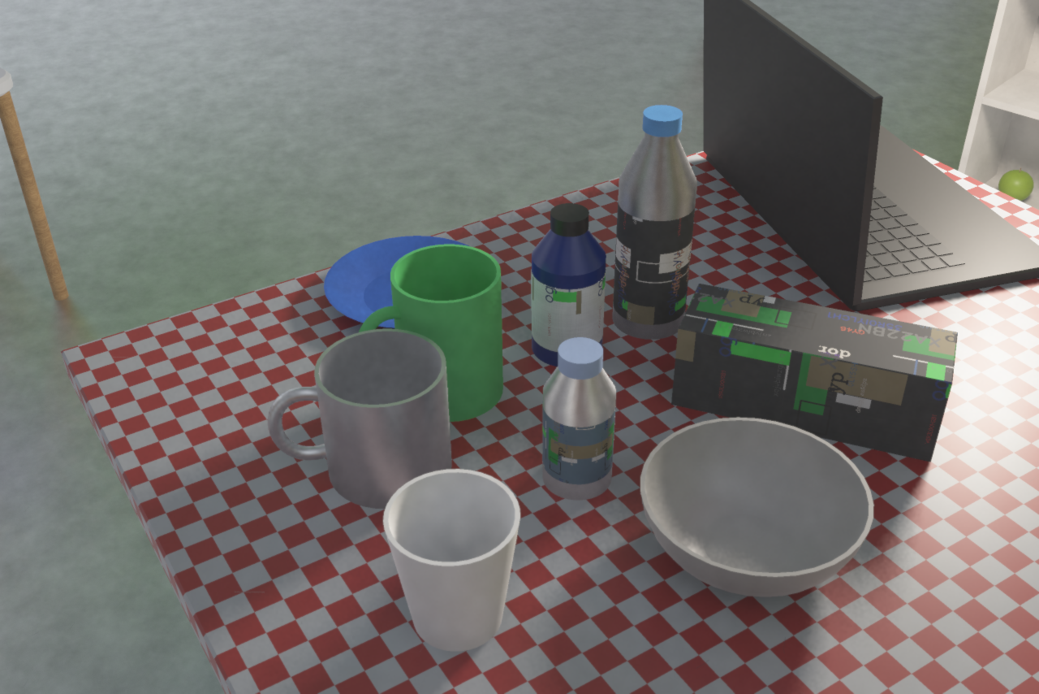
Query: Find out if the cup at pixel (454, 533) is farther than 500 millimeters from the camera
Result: yes
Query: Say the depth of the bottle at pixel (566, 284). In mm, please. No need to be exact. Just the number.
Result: 873
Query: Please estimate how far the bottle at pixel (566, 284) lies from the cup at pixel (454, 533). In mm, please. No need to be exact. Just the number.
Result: 245
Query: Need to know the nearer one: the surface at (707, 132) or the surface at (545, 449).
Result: surface at (545, 449)
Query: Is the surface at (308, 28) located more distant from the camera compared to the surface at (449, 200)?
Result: yes
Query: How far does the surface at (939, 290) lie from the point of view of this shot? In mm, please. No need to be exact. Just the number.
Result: 995
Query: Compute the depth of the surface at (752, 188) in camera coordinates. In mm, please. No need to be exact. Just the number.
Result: 1118
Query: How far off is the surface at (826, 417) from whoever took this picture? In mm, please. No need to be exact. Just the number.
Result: 834
